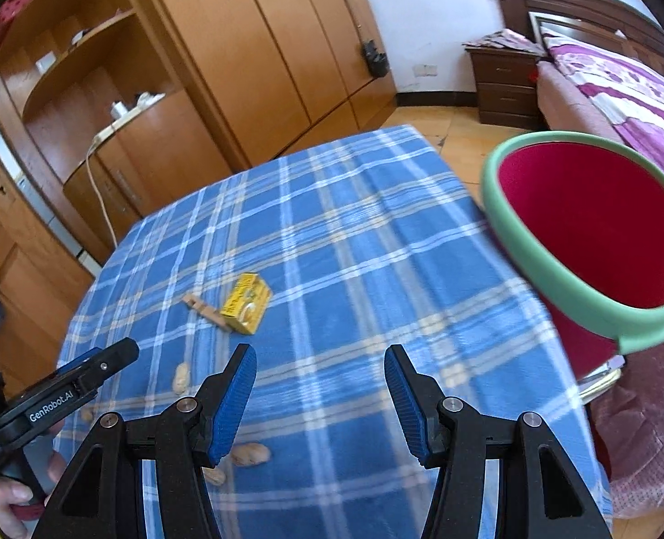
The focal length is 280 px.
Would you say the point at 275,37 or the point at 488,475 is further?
the point at 275,37

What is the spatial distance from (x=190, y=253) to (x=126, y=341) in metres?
0.174

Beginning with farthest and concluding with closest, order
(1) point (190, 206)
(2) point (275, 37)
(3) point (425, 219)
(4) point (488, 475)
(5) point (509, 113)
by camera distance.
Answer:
(5) point (509, 113)
(2) point (275, 37)
(1) point (190, 206)
(3) point (425, 219)
(4) point (488, 475)

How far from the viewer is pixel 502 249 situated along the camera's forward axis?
185mm

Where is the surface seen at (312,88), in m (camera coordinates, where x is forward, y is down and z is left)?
(1.059, -0.803, 0.080)

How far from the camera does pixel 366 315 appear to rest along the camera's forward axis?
18.9 centimetres

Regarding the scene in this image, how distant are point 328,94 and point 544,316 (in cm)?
134.7

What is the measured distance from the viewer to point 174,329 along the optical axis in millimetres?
237

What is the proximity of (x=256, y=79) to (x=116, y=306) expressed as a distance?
890 mm

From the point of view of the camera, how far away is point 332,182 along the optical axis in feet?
1.051

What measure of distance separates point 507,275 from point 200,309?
0.251 m

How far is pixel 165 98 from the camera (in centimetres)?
63.2

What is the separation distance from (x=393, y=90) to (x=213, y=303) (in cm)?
213.8

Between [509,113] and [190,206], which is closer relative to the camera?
[190,206]

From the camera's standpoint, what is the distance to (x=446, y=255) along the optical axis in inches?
7.85

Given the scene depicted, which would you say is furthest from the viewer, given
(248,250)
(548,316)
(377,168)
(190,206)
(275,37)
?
(275,37)

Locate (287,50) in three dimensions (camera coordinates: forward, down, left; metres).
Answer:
(0.879, -0.893, 0.171)

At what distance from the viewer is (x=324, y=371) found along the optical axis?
17.0 cm

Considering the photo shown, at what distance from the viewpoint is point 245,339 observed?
0.674 ft

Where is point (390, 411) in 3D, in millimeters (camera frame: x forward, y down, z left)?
(141, 79, -33)

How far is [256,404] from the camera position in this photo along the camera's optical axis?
0.167m

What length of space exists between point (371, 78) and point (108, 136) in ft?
5.002

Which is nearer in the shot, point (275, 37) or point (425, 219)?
point (425, 219)
